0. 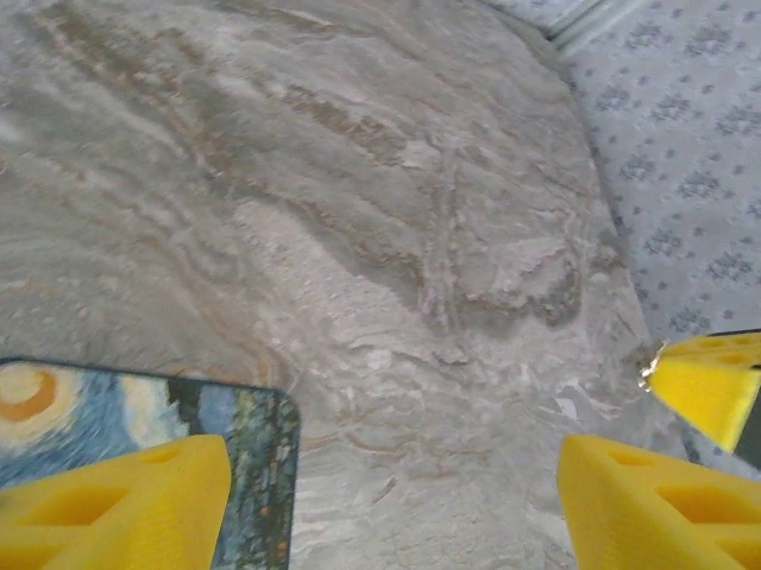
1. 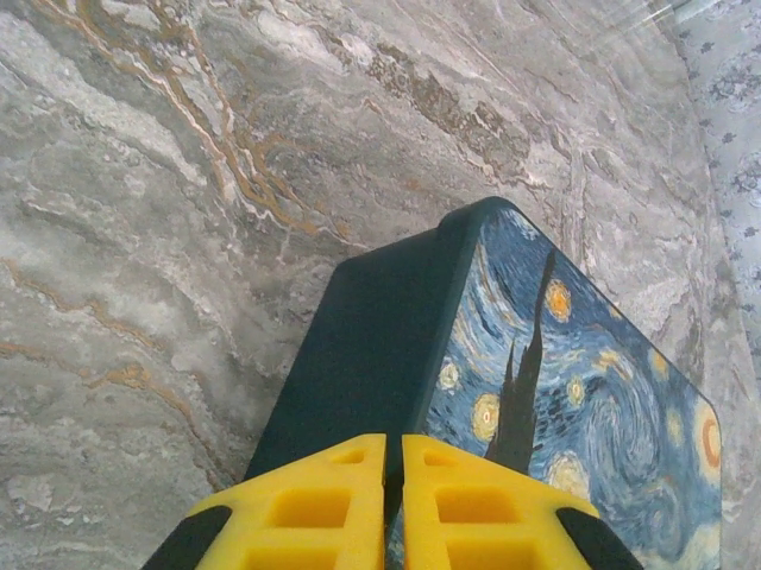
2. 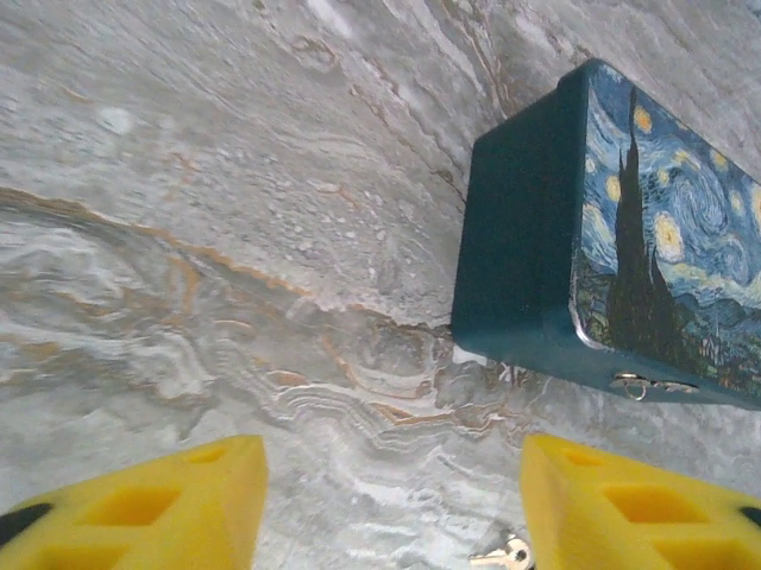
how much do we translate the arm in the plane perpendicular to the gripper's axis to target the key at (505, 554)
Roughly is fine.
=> 6 cm right, 14 cm down
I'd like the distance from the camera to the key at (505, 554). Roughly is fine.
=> Roughly 22 cm
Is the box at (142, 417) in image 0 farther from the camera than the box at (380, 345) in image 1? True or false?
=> True
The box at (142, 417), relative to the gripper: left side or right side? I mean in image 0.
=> Left
